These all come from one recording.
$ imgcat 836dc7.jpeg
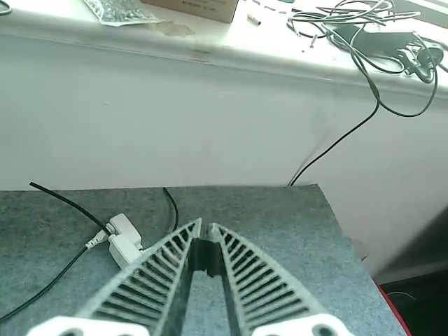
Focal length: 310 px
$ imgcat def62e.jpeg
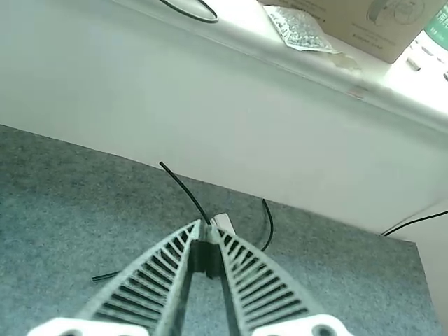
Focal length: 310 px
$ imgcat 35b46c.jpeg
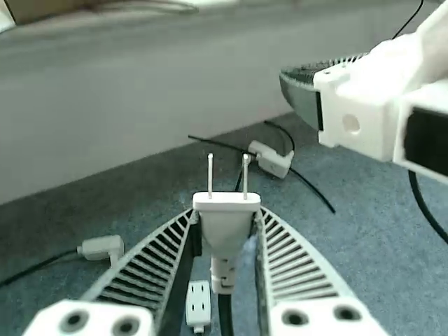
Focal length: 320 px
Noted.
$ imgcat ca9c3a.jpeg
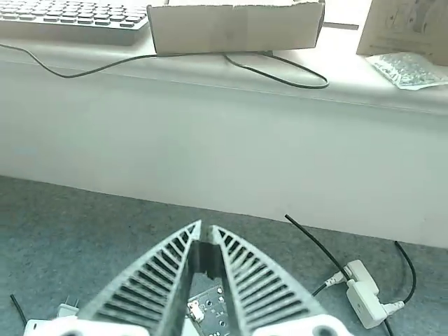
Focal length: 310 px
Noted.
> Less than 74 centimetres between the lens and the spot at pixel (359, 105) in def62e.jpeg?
yes
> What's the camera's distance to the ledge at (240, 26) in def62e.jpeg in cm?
about 30.0 centimetres
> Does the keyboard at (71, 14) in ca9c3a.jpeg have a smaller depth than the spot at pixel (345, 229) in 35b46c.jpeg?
yes
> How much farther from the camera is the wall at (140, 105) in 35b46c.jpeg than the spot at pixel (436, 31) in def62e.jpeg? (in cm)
10.1 centimetres
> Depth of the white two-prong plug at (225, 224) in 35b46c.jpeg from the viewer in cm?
about 13.7 centimetres
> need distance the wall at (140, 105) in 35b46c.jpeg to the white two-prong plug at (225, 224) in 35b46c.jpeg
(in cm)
about 38.9 centimetres
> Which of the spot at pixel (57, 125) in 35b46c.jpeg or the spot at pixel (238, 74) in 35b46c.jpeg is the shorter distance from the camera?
the spot at pixel (57, 125) in 35b46c.jpeg
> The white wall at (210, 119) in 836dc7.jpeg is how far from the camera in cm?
about 45.1 centimetres
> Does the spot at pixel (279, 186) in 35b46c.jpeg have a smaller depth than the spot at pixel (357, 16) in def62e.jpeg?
no
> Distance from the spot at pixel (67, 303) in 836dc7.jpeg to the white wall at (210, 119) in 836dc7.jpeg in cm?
about 28.9 centimetres
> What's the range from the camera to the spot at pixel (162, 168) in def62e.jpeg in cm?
about 49.7 centimetres
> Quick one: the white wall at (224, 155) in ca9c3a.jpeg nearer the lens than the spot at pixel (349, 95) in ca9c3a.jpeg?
no
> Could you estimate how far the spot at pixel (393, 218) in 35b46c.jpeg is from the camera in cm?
about 49.6 centimetres
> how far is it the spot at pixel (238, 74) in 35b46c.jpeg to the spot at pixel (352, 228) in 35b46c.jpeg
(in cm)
about 30.8 centimetres
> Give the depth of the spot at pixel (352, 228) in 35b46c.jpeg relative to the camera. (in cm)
about 48.1 centimetres
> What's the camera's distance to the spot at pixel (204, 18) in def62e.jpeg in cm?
about 28.3 centimetres
